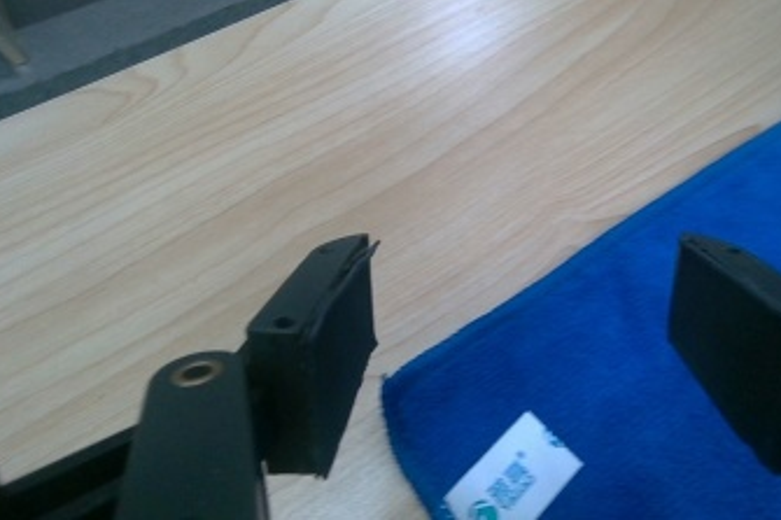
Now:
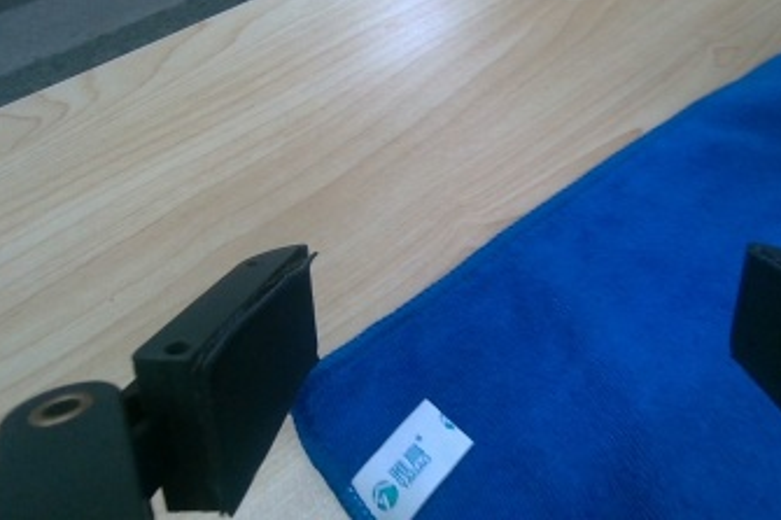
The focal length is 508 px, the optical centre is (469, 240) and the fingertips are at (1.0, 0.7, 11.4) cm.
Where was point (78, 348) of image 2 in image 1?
[161, 329]
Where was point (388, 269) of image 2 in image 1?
[482, 265]
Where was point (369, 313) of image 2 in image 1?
[462, 312]
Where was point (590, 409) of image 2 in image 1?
[714, 436]
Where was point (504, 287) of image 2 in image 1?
[612, 292]
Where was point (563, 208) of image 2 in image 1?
[674, 208]
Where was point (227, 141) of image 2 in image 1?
[313, 122]
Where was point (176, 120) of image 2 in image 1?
[262, 99]
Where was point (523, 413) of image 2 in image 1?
[637, 435]
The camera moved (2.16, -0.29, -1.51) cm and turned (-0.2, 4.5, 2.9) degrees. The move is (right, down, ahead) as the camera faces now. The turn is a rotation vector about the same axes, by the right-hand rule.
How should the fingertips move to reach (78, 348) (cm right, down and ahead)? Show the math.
Match in image 1: (161, 329)
Lens distortion: small, but the shift is too small to rely on once the turn is undone
Depth ≈ 17.0 cm
Right of the camera ≈ -13.3 cm
Down from the camera ≈ 3.7 cm
From the fingertips = (right, down, depth) − fingertips = (-13.3, 3.7, 17.0) − (1.0, 0.7, 11.4) = (-14.3, 3.0, 5.6) cm
If I closed now, would that point be between the fingertips? no
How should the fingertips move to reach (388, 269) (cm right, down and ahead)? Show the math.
Match in image 1: (482, 265)
Lens distortion: small
Without the rotation = (482, 265) rotated by (0.2, -4.5, -2.9) degrees = (443, 264)
Parallax in x = 443 − 388 = 55 px
Pixels from centre = 443 − 469 = -26 px
Depth = (focal length × move right − pixels from centre × move ahead) / parallax = (508 × 2.16 − (-26) × (-1.51)) / 55 = (1097.28 − 39.26) / 55 = 1058.02 / 55 = 19.2 cm
Right of the camera = (x − centre x) × depth / focal length = (388 − 469) × 19.2 / 508 = -3.1 cm
Down from the camera = (y − centre y) × depth / focal length = (269 − 240) × 19.2 / 508 = 1.1 cm
From the fingertips = (right, down, depth) − fingertips = (-3.1, 1.1, 19.2) − (1.0, 0.7, 11.4) = (-4.1, 0.4, 7.8) cm
If I closed now, would that point be between the fingertips? no
